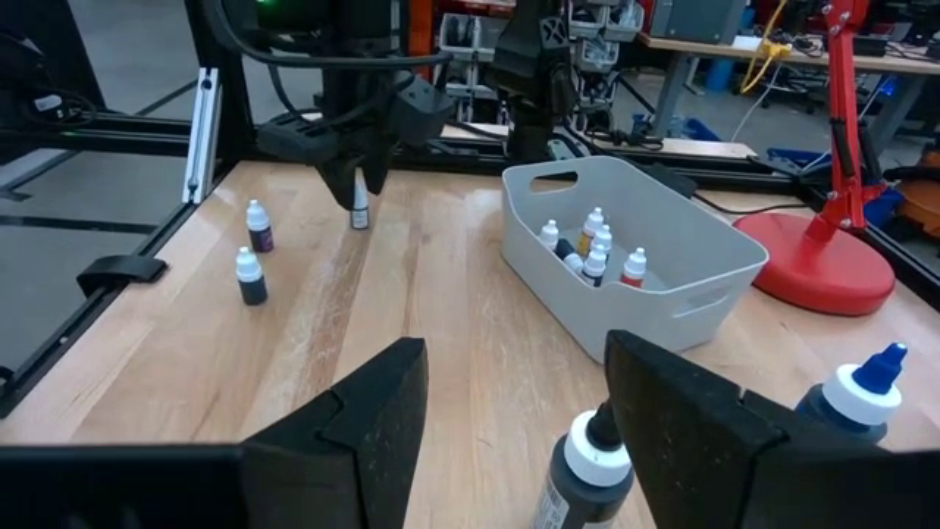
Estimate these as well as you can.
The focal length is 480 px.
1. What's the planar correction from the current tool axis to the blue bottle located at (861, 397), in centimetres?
The gripper should go 17.1 cm to the right and 7.9 cm down.
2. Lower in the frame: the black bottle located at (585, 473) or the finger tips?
The black bottle located at (585, 473) is lower in the frame.
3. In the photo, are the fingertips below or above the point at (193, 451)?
In the photo, the fingertips are above the point at (193, 451).
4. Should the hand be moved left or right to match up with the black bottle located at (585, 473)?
Right, as far as I can tell.
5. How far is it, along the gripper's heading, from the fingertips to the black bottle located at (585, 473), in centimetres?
5.3 cm in the pointing direction.
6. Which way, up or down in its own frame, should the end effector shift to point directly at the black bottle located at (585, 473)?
It's down.
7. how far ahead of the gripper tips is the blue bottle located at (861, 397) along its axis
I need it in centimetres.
I'd say 8.9 cm.
